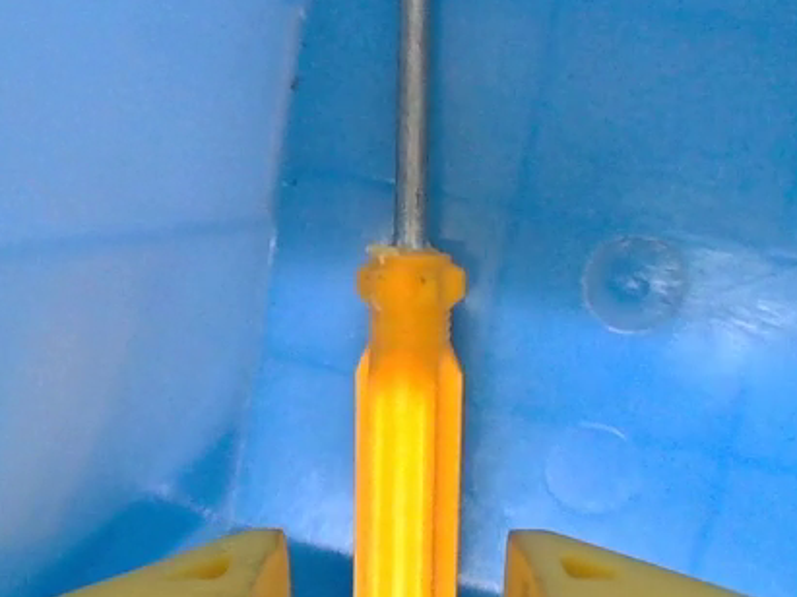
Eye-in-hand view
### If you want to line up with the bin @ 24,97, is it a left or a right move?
left

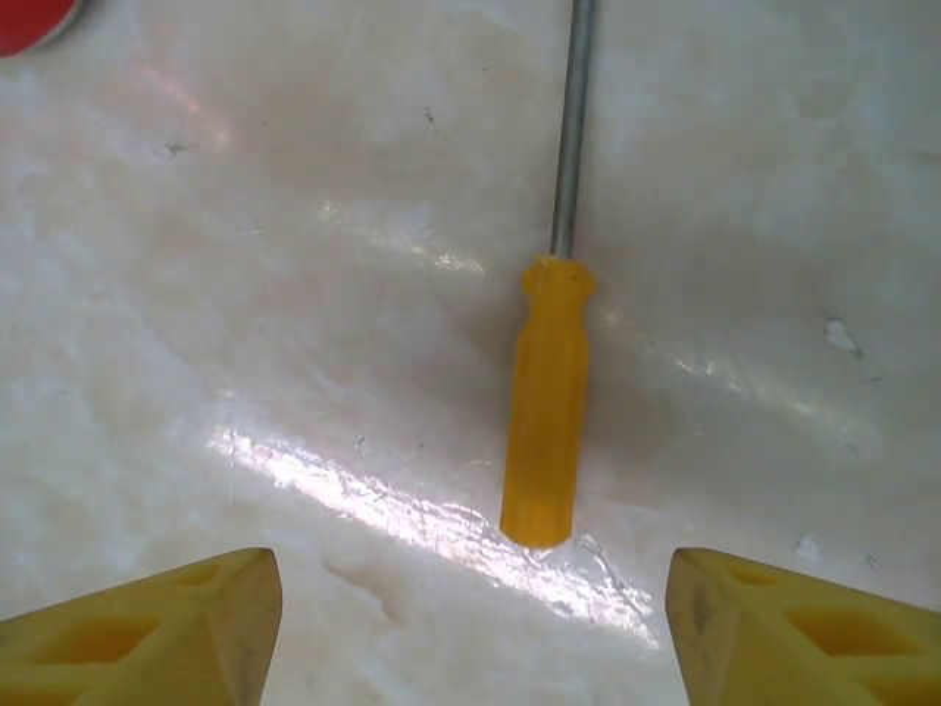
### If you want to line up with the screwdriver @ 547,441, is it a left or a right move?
right

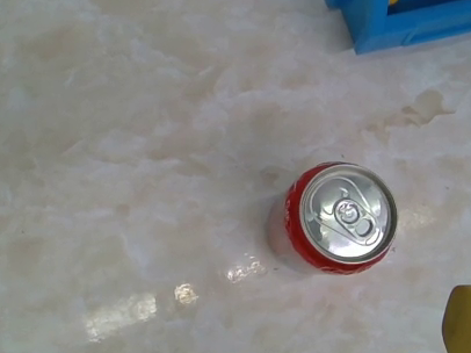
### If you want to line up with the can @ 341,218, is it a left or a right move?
right

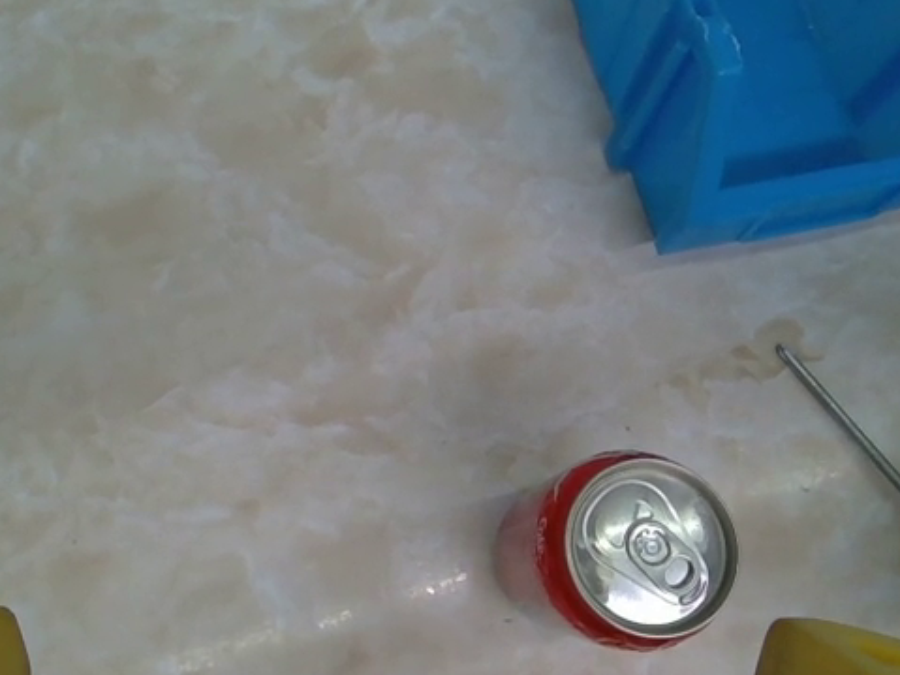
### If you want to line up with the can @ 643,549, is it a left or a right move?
right

